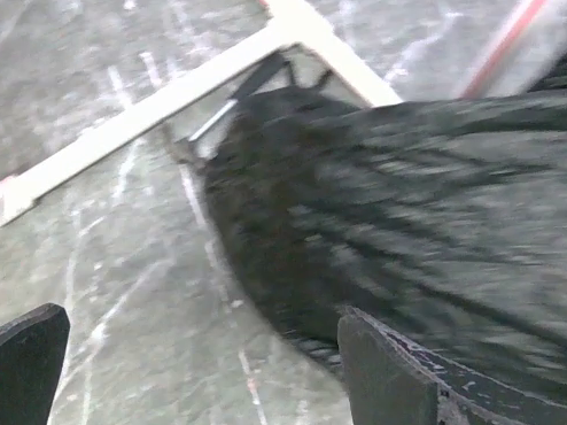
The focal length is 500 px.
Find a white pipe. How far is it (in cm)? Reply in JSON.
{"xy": [106, 138], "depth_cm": 46.2}
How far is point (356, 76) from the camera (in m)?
0.499
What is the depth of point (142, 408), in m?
0.405
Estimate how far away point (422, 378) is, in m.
0.089
